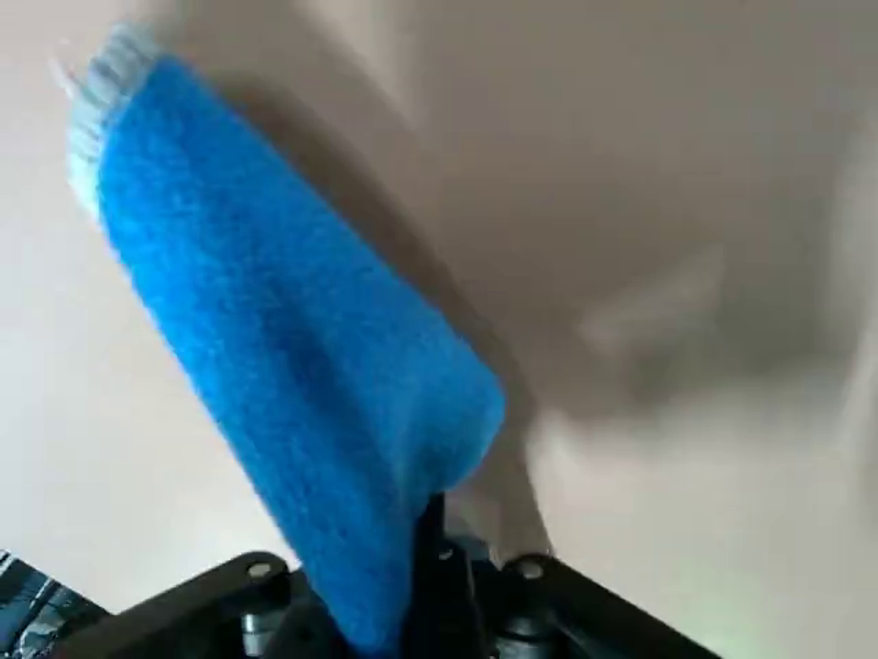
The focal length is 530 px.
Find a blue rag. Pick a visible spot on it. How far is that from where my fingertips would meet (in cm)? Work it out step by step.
Where the fingertips would meet: pixel (413, 509), depth ≈ 15.6 cm
Blue rag: pixel (354, 408), depth ≈ 9.5 cm
Forward = object depth − fingertip depth = 9.5 − 15.6 = -6.1 cm
Right of the fingertips ≈ -0.7 cm
Down from the fingertips ≈ -3.8 cm
Total distance = √(forward² + right² + down²) = √((-6.1)² + (-0.7)² + (-3.8)²) = 7.2 cm
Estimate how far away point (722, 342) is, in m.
0.103
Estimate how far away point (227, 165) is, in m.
0.090
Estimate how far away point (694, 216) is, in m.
0.088
